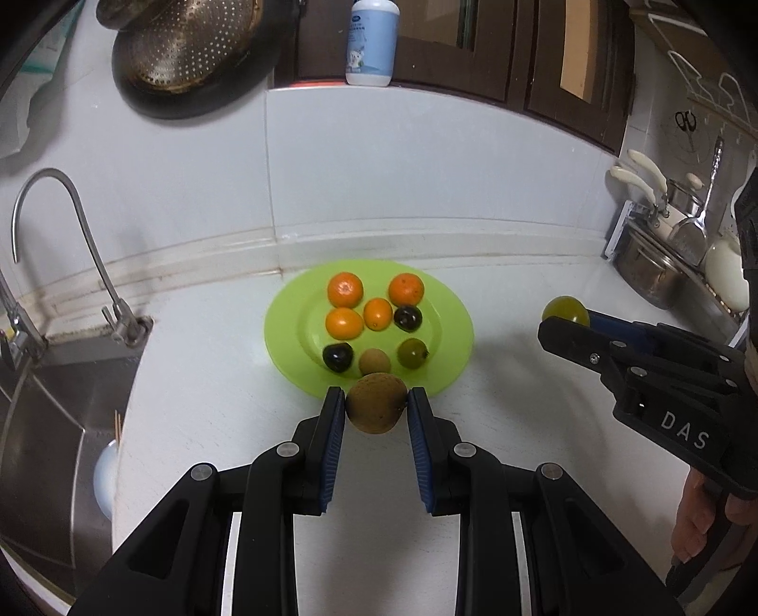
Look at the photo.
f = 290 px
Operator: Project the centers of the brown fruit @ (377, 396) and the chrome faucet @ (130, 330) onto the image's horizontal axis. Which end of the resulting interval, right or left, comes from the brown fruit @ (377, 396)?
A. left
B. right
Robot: B
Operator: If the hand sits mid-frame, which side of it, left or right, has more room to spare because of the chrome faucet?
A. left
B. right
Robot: B
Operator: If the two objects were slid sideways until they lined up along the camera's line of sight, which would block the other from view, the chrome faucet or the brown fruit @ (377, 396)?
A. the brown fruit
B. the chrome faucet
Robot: A
